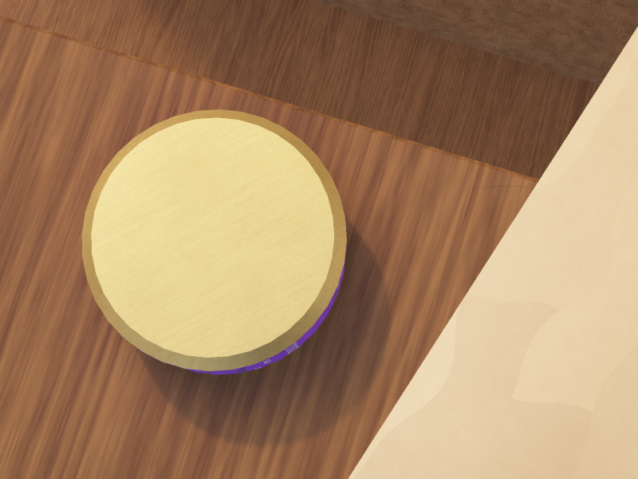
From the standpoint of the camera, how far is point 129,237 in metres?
0.31

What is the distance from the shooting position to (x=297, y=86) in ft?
3.77

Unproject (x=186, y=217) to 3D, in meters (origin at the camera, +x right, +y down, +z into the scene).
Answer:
(-0.042, -0.007, 0.314)

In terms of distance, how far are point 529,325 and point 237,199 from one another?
0.11m

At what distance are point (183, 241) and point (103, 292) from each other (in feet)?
0.10

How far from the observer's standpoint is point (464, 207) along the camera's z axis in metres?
0.35

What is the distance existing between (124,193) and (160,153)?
0.056 feet

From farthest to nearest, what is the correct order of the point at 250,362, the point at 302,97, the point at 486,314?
the point at 302,97, the point at 486,314, the point at 250,362

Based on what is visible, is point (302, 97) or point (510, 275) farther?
point (302, 97)

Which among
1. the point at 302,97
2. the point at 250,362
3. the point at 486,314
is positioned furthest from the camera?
the point at 302,97

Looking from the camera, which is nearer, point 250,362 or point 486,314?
point 250,362

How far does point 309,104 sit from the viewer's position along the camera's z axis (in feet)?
3.75

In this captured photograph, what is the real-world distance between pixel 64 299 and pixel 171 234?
0.188 ft

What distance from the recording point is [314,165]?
317mm

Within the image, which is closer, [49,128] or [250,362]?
[250,362]

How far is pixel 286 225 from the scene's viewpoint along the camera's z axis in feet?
1.03

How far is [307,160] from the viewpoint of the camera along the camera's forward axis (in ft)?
1.04

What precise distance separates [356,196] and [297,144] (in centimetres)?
4.0

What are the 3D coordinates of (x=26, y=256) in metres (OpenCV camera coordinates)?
(-0.103, 0.006, 0.348)

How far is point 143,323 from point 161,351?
0.034 feet

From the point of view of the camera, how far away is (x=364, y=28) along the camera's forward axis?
115.9 cm

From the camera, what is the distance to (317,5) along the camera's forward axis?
1.16 meters

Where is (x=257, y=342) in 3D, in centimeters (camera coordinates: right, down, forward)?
(-1.9, 3.2, 30.7)
